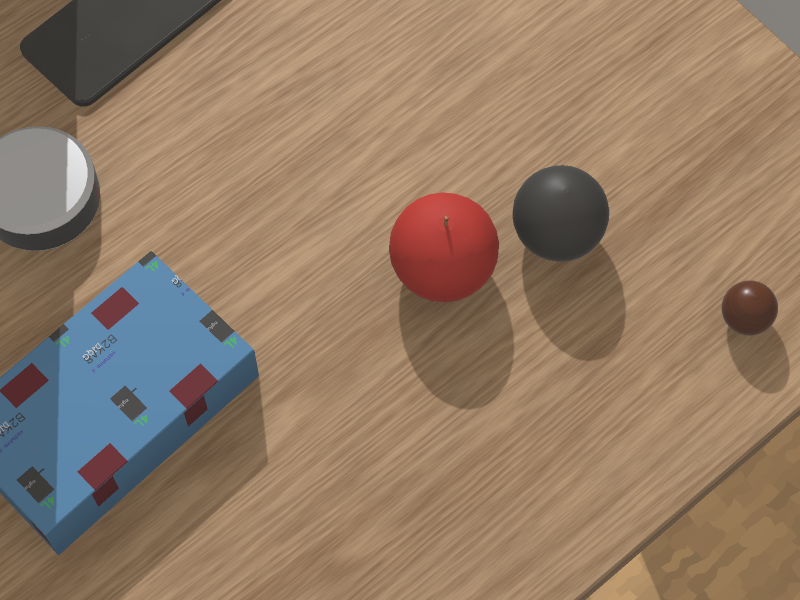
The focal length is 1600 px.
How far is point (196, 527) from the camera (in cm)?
104.9
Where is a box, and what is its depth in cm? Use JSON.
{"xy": [113, 398], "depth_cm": 103.4}
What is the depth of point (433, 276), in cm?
106.6
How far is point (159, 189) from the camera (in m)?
1.151
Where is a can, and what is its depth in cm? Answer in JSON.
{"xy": [45, 188], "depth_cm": 111.0}
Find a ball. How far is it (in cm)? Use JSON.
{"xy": [560, 213], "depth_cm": 107.6}
